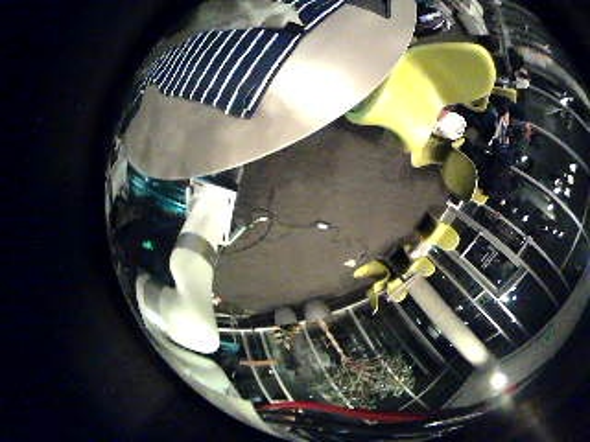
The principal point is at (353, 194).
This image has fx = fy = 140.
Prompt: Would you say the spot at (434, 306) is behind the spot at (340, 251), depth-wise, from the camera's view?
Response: yes

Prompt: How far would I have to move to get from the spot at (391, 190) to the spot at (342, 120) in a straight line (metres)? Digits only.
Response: 1.00

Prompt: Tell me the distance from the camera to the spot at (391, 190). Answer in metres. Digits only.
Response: 1.63

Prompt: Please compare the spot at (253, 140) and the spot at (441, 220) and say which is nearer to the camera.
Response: spot at (253, 140)

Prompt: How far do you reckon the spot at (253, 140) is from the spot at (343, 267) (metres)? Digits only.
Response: 2.24

